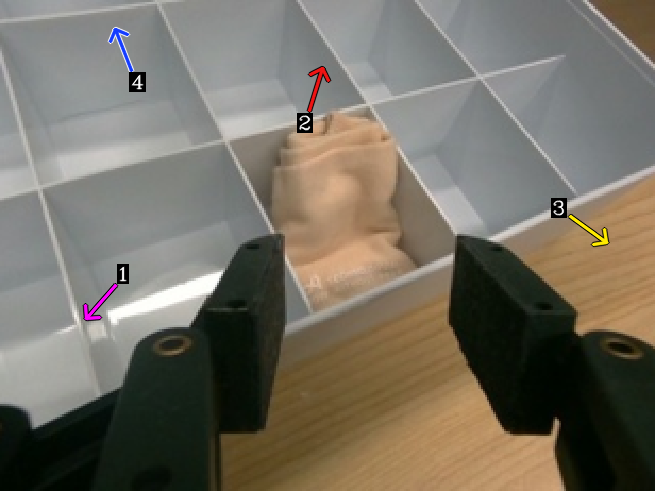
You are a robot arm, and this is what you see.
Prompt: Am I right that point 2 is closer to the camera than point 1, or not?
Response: No

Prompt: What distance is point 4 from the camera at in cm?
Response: About 18.8cm

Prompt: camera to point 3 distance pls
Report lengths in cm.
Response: About 24.7cm

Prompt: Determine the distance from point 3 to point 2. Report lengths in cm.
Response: About 18.3cm

